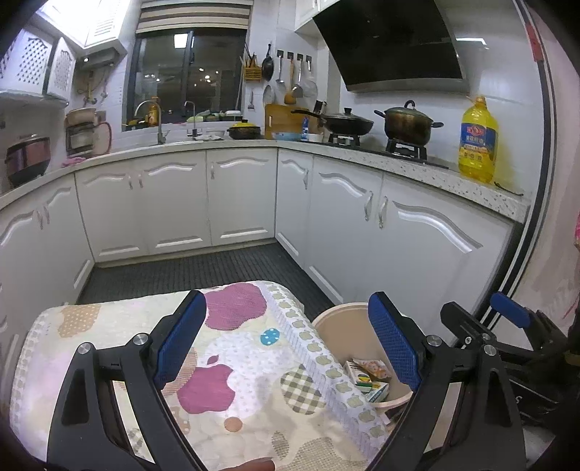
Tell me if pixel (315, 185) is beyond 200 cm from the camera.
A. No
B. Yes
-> A
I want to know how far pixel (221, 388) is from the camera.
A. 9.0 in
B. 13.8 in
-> A
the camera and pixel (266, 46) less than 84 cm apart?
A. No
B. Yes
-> A
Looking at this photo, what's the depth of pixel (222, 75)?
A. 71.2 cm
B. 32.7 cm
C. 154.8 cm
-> C
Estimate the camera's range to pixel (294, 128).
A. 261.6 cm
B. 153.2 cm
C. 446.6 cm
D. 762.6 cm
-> B
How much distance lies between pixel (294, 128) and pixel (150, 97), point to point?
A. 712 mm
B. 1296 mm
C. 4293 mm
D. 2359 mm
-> B
